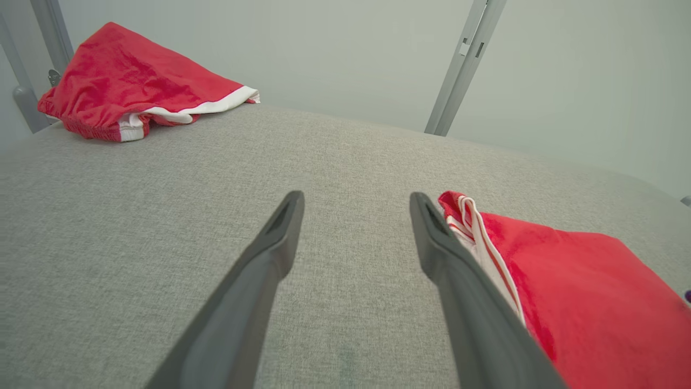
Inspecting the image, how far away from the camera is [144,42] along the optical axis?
32.4cm

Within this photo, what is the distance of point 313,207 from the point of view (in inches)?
9.58

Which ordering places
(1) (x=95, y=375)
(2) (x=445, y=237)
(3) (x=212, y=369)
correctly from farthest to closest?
(1) (x=95, y=375) > (2) (x=445, y=237) > (3) (x=212, y=369)

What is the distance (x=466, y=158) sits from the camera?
38.9cm

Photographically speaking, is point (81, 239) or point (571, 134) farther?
point (571, 134)

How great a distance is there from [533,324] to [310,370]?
141 millimetres

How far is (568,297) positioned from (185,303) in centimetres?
25.9

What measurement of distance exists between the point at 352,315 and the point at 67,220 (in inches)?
8.83

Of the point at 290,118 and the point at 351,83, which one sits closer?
the point at 290,118

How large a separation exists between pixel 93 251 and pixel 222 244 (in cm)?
8.6

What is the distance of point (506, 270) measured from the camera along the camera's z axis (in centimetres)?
17.3

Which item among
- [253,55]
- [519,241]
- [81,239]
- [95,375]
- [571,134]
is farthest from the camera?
[571,134]

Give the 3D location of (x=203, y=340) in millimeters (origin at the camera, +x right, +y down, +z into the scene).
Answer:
(-30, 33, 56)

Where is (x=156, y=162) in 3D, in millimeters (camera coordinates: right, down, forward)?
(-187, -23, 257)

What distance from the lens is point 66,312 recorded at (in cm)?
14.6

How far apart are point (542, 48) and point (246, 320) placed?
864 millimetres

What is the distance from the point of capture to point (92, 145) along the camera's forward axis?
267 mm

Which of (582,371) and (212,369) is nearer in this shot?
(212,369)

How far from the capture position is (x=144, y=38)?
325 mm

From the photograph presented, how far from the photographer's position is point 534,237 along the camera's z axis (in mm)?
229

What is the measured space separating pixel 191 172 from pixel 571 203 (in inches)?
18.00

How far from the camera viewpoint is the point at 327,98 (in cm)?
71.9

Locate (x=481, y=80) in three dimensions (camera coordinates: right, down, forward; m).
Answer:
(0.362, -0.281, 0.693)
